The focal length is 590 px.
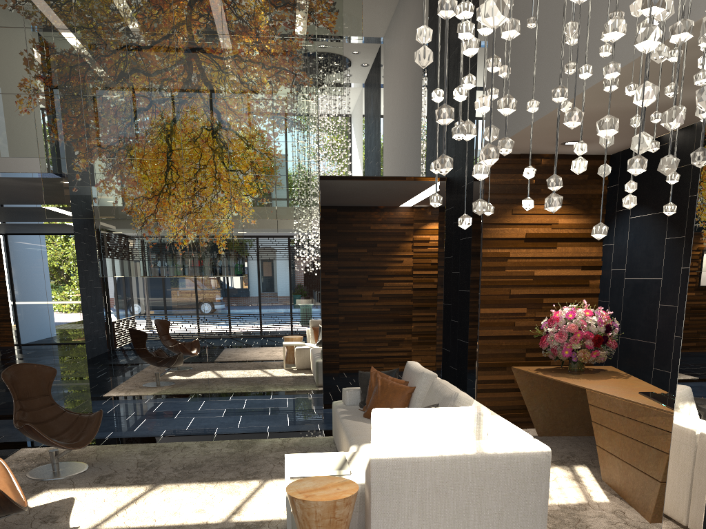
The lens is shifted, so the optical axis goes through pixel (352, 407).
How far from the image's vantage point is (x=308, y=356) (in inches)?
291

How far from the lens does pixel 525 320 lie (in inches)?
244

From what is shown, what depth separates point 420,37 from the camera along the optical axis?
3.97 feet

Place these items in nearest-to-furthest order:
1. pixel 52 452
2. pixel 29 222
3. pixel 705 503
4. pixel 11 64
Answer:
pixel 705 503 → pixel 52 452 → pixel 11 64 → pixel 29 222

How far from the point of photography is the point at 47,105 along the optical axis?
567 cm

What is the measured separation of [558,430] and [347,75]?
4.61m

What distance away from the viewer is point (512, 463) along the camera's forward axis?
10.9 feet

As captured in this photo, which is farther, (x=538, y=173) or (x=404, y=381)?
(x=538, y=173)

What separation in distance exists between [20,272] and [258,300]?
11.1 meters

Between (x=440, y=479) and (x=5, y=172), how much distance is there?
6.20 meters

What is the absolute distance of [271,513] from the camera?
13.7 feet

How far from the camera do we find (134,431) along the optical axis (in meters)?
6.52

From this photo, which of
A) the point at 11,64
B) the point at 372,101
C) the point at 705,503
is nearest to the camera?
the point at 705,503

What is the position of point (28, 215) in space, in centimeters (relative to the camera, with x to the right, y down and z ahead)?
(-589, -349, 1080)

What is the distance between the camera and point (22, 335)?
51.0 ft

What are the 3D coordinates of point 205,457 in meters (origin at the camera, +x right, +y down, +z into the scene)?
(-1.36, 0.47, 5.51)

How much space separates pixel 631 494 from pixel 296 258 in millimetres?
4593

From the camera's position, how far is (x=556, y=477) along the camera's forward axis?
4873mm

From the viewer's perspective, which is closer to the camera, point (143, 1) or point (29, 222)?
point (143, 1)

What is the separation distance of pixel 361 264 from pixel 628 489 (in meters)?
6.75

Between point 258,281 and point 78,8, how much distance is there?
306 cm

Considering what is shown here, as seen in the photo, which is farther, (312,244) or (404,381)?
(312,244)

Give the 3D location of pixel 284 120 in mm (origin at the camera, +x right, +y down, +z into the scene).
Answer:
(-685, -2867, 5933)
